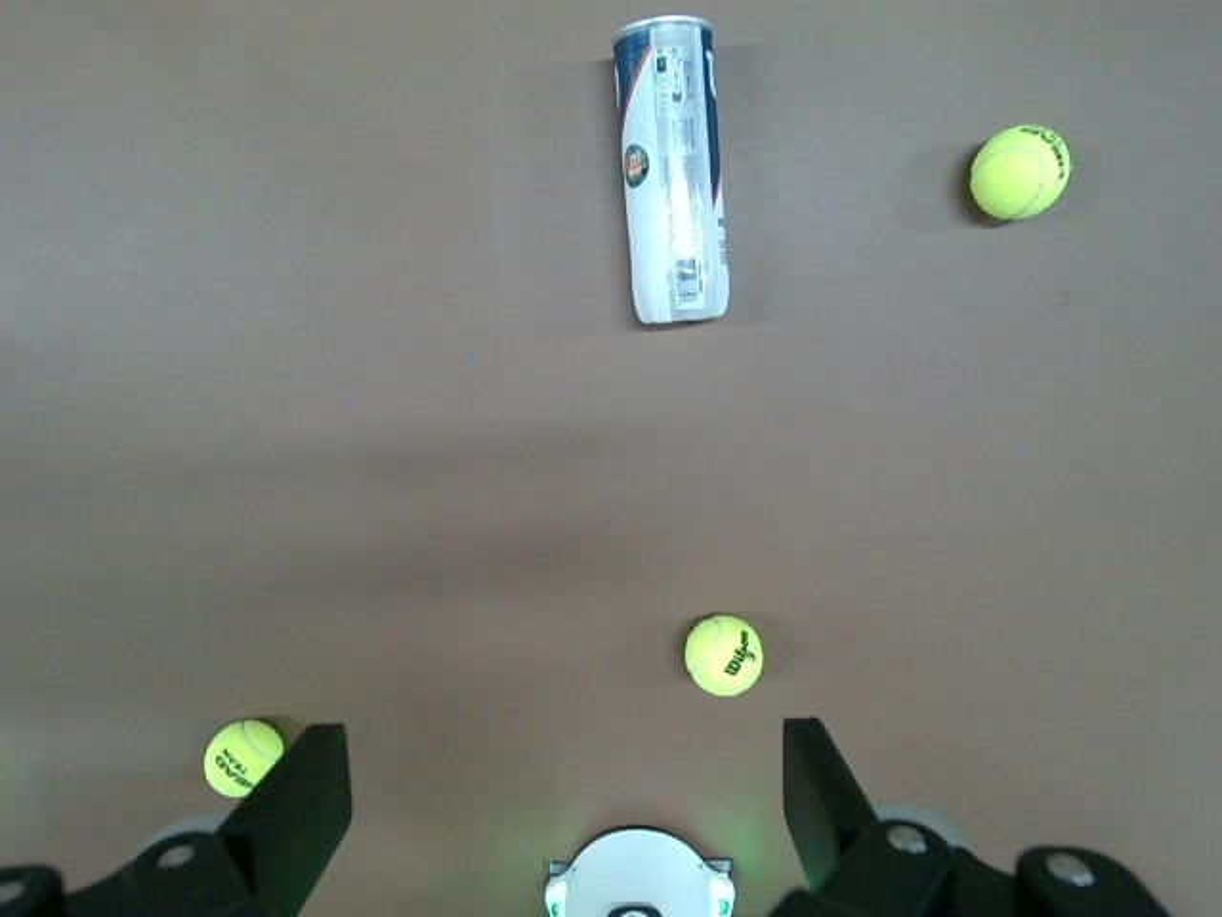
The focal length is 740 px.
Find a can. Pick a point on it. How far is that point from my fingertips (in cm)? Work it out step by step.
Where the fingertips would meet: at (567, 730), depth ≈ 16.4 cm
Can: at (663, 52), depth ≈ 51.9 cm
Forward = object depth − fingertip depth = 51.9 − 16.4 = 35.5 cm
Right of the fingertips ≈ 4.5 cm
Down from the fingertips ≈ -34.9 cm
Straight-line distance = √(forward² + right² + down²) = √(35.5² + 4.5² + (-34.9)²) = 50.0 cm
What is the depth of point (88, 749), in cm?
74.8
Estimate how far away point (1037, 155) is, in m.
0.527
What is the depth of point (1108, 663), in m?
0.673
